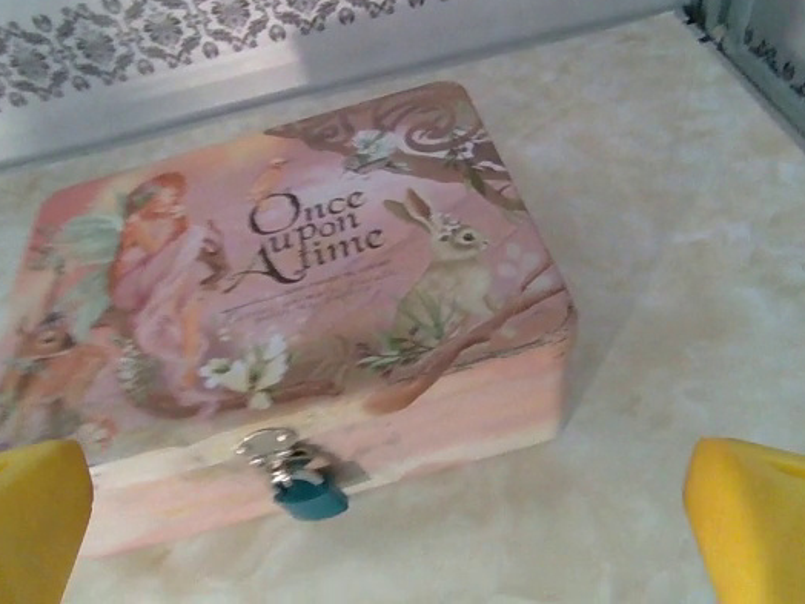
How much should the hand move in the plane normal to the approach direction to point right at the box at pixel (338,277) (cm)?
Left 1.9 cm, down 5.2 cm

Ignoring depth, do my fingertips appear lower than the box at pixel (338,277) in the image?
Yes

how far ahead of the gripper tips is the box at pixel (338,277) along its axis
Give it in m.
0.154 m

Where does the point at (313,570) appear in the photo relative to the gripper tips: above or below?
Below

